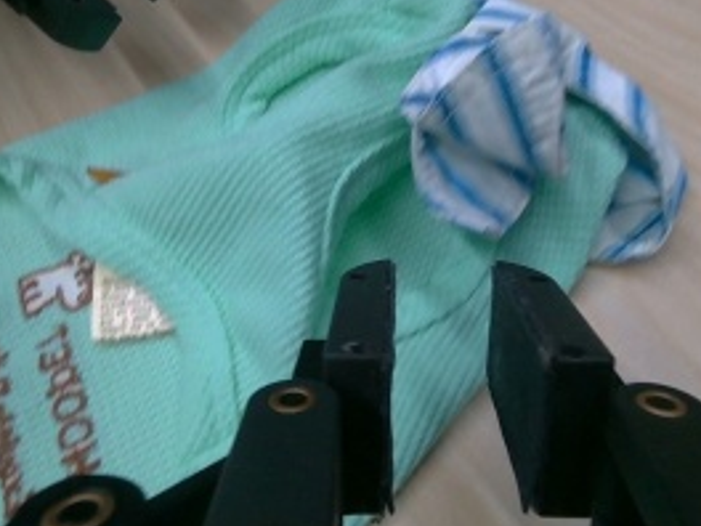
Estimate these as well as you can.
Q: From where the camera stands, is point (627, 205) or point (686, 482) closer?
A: point (686, 482)
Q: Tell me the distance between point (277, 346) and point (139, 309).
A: roughly 5.5 centimeters
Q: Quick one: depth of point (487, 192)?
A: roughly 12.2 centimeters
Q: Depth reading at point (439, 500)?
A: roughly 13.2 centimeters
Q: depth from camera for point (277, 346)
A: roughly 12.6 centimeters
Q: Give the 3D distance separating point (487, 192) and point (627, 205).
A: roughly 5.5 centimeters
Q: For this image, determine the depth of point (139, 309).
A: roughly 16.1 centimeters
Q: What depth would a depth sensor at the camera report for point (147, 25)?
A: roughly 23.5 centimeters
